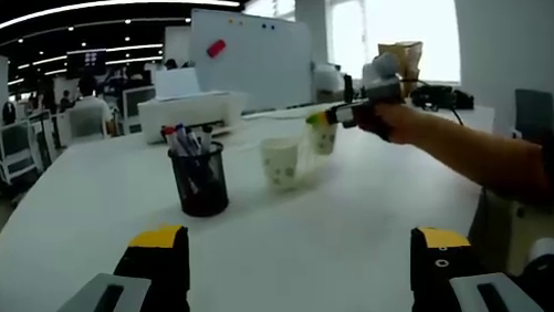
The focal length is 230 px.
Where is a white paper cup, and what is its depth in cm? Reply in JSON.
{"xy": [280, 152], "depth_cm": 37.7}
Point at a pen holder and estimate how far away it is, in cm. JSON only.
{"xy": [199, 174], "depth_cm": 30.5}
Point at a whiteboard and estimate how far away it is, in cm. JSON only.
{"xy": [263, 63], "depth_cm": 141.7}
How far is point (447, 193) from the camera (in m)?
0.327
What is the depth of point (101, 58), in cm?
217.7
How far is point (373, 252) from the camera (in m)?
0.226
